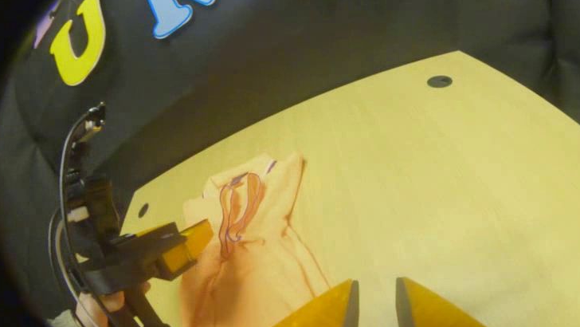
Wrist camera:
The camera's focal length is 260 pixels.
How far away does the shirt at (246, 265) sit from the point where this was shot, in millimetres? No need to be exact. 329 mm
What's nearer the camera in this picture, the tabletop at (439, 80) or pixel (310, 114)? The tabletop at (439, 80)
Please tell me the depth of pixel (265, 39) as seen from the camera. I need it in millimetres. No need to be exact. 522 mm
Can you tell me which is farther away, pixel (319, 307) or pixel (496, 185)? Pixel (496, 185)
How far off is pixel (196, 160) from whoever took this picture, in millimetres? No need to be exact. 725 mm
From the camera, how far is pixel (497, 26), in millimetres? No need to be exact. 375 mm
